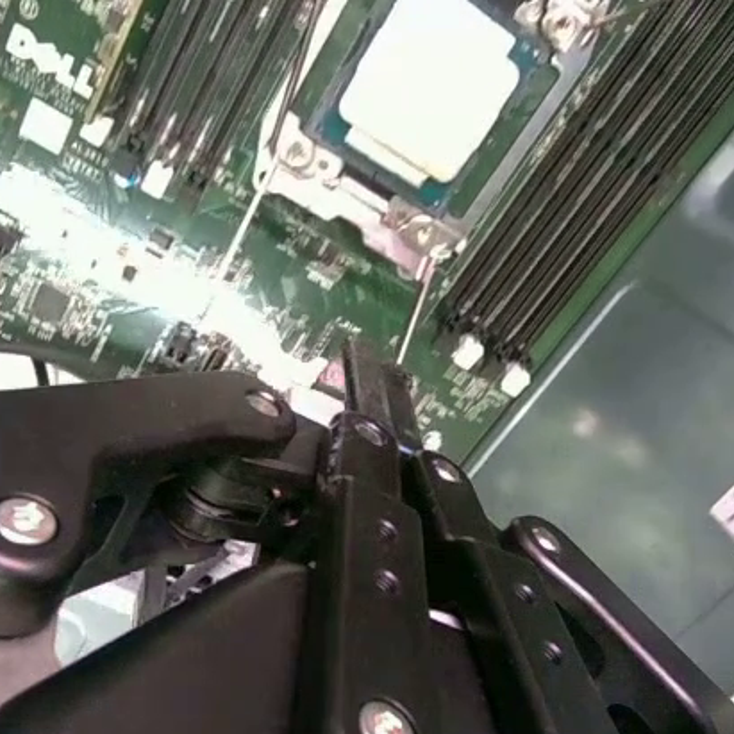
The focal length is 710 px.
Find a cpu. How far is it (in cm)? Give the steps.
Pixel: (434, 90)
Edges: (369, 49), (491, 123)
Span in the image = sqrt((491 - 369)^2 + (123 - 49)^2) = 143 px
Real span: about 4.3 cm
Distance = focal length * real span / span in the image = 710 * 4.3 / 143 = 21.3 cm
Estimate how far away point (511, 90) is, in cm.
21.2
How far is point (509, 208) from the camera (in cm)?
23.3
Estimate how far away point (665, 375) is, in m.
0.205
